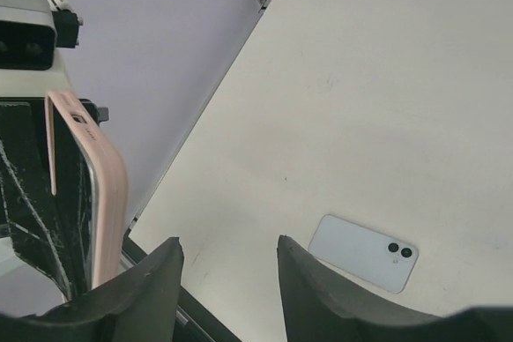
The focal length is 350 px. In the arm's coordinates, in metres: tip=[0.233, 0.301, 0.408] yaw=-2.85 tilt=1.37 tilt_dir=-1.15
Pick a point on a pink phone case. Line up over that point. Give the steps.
Pink phone case: at (108, 172)
Going straight down, the gripper lands at: (387, 326)
Gap right in the picture ≈ -0.020 m
Gap up in the picture ≈ 0.016 m
Picture right, in the arm's axes = (cos(yaw), sin(yaw)) = (cos(-2.85), sin(-2.85)) = (-0.958, -0.287)
Picture up, in the arm's axes = (-sin(yaw), cos(yaw)) = (0.287, -0.958)
Move = gap right × picture right + gap up × picture up = -0.020 × (-0.958, -0.287) + 0.016 × (0.287, -0.958) = (0.024, -0.010) m
Target = tip + move = (0.233, 0.301) + (0.024, -0.010) = (0.257, 0.291) m
Distance to move = √(0.024² + (-0.010)²) = 0.026 m
Lined up before moving (within 0.02 m)? 0.026 ≥ 0.02, so no
